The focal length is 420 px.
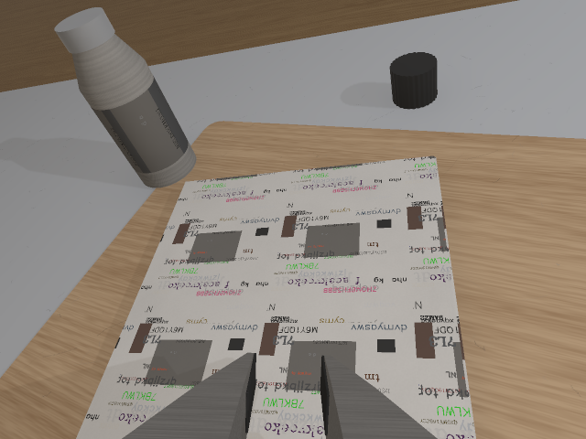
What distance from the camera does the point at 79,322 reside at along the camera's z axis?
0.803ft

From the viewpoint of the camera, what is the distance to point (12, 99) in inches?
20.36

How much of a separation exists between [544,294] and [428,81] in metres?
0.166

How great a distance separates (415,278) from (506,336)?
0.144 feet

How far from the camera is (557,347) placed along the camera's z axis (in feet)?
0.563

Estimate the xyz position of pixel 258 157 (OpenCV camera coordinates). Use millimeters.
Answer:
(-25, -45, 308)

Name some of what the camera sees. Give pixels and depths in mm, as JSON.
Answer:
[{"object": "bottle", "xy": [126, 99], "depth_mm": 262}, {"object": "book", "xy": [297, 300], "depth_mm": 204}, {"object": "cap", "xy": [414, 80], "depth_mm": 288}]

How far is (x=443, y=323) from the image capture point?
17.8cm

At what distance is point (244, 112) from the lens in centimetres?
36.0

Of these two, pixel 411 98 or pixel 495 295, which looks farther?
pixel 411 98

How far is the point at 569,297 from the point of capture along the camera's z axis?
0.184 meters

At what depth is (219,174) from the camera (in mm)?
307

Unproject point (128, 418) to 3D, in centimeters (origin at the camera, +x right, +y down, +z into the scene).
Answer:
(-7.2, 8.7, 18.5)

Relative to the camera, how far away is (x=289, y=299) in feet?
0.674

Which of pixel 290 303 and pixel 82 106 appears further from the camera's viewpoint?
pixel 82 106

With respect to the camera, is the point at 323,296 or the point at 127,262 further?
the point at 127,262

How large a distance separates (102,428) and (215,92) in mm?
299

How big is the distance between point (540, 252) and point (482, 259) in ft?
0.086
